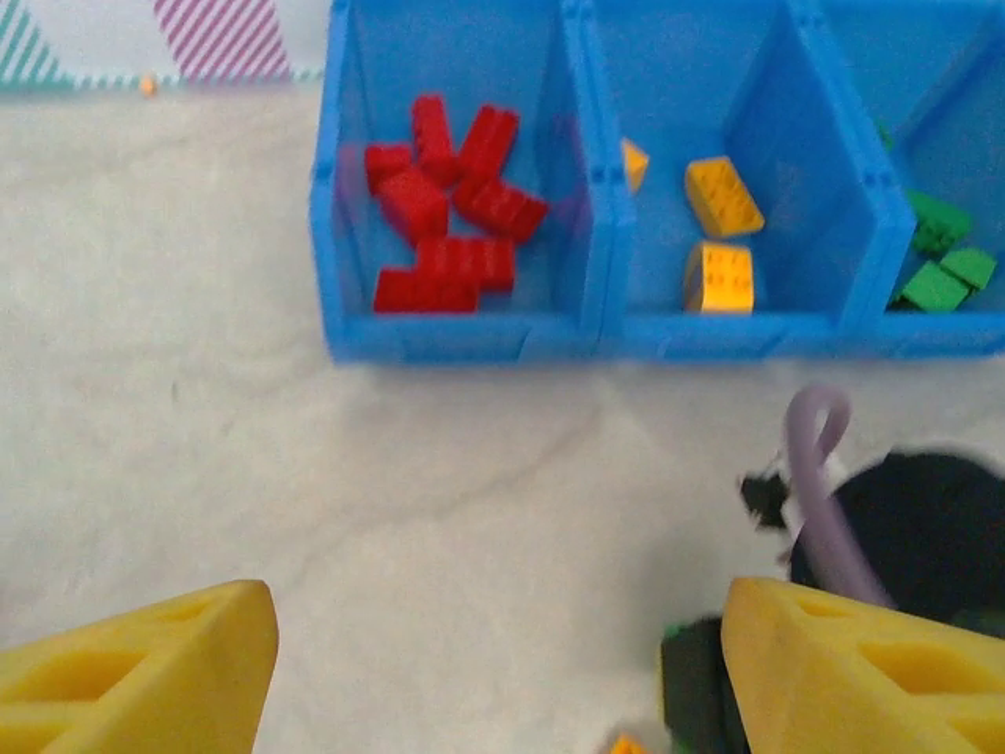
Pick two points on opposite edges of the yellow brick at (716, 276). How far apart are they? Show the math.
True size ≈ 4.3 cm
Edges: (685, 276), (752, 276)
Apparent size = 752 - 685 = 67 px
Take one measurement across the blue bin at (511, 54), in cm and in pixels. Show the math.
True size ≈ 15.0 cm
Edges: (313, 182), (605, 182)
Apparent size = 605 - 313 = 292 px
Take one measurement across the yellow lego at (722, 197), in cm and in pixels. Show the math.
True size ≈ 3.9 cm
Edges: (696, 211), (744, 186)
Apparent size = √((744 - 696)² + (211 - 186)²) = 54 px
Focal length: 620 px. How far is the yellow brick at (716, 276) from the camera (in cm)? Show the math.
Distance = focal length × true size / apparent size = 620 × 4.3 / 67 = 39.8 cm
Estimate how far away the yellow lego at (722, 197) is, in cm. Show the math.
Distance = focal length × true size / apparent size = 620 × 3.9 / 54 = 44.8 cm
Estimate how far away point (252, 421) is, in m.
0.37
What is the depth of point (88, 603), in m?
0.32
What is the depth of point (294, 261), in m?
0.42
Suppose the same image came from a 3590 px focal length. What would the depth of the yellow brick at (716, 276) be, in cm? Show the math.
Distance = focal length × true size / apparent size = 3590 × 4.3 / 67 = 230.4 cm
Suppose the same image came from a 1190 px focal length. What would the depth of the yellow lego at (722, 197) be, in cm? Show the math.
Distance = focal length × true size / apparent size = 1190 × 3.9 / 54 = 85.9 cm
